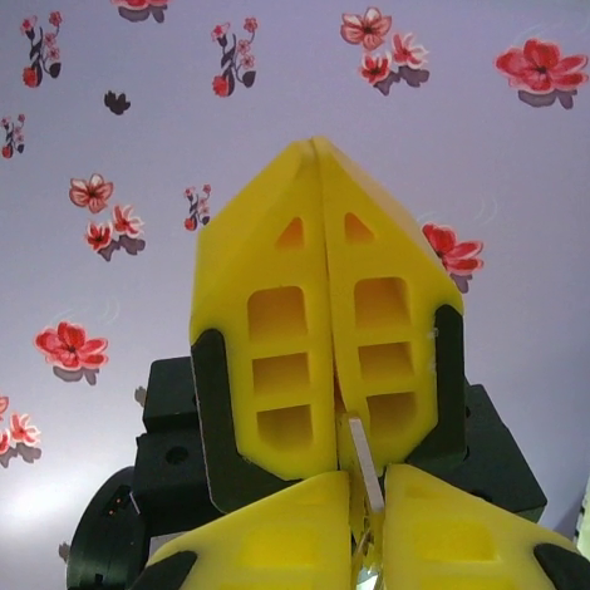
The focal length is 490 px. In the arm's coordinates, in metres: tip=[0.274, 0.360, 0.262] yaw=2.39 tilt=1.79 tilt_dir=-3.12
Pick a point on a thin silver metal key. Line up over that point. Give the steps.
Thin silver metal key: pixel (359, 450)
Spot straight below the gripper: (364, 493)
Offset right in the image ≈ 0.007 m
Offset up in the image ≈ -0.010 m, ignoring height (the point only appears above the landing spot because of the viewpoint)
Image right, in the arm's axes = (cos(yaw), sin(yaw)) = (cos(2.39), sin(2.39)) = (-0.731, 0.683)
Image up, in the arm's axes = (-sin(yaw), cos(yaw)) = (-0.683, -0.731)
Move = offset right × image right + offset up × image up = 0.007 × (-0.731, 0.683) + (-0.010) × (-0.683, -0.731) = (0.002, 0.012) m
Target = tip + move = (0.274, 0.360) + (0.002, 0.012) = (0.276, 0.372) m
Distance to move = √(0.002² + 0.012²) = 0.012 m
Already lined up (within 0.02 m)? 0.012 < 0.02, so yes
